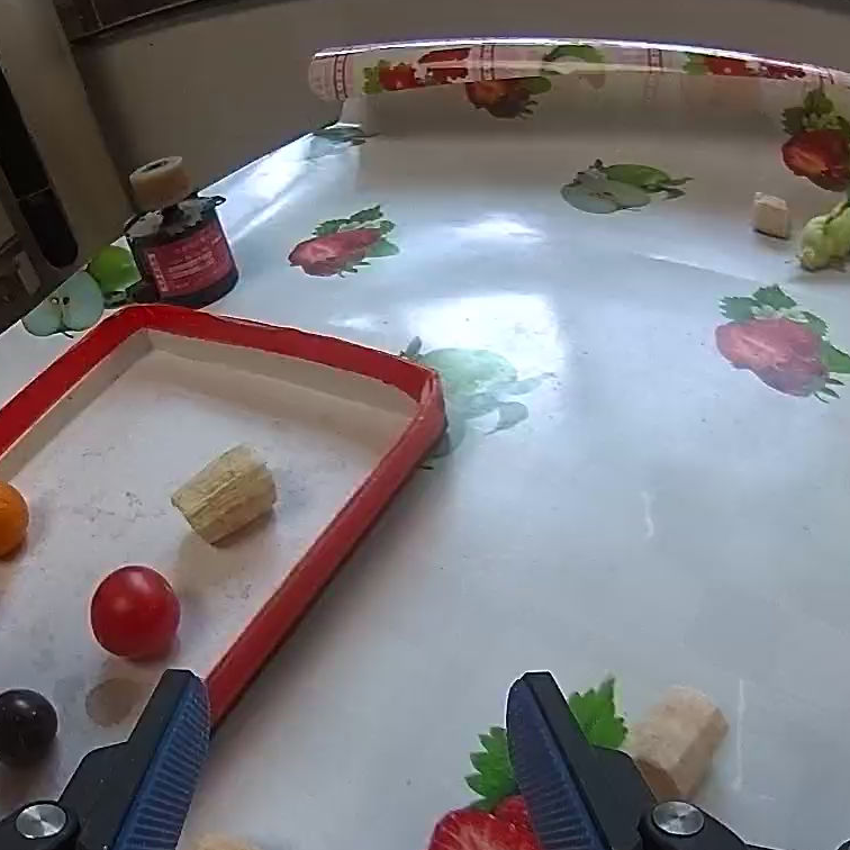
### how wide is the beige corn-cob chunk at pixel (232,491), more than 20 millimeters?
Yes

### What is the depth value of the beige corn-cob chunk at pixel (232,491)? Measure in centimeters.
25.3

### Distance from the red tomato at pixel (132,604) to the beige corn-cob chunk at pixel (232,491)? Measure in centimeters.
5.7

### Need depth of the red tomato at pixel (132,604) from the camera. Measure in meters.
0.224

